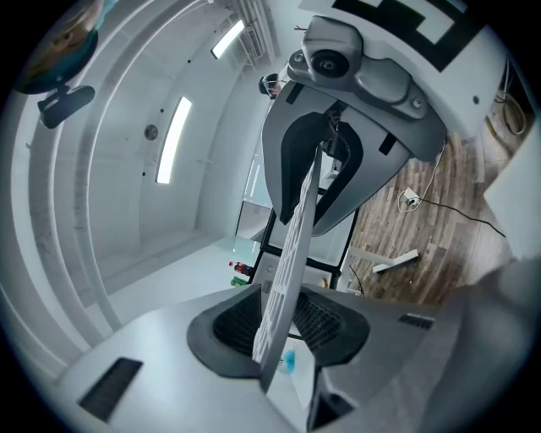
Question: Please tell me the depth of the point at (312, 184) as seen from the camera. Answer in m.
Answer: 0.11

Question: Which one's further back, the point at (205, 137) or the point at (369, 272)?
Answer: point at (205, 137)

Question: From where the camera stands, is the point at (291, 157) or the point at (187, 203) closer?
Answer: point at (291, 157)

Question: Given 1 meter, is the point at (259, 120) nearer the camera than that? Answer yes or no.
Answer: no

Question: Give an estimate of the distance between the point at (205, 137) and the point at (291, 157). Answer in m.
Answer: 3.27

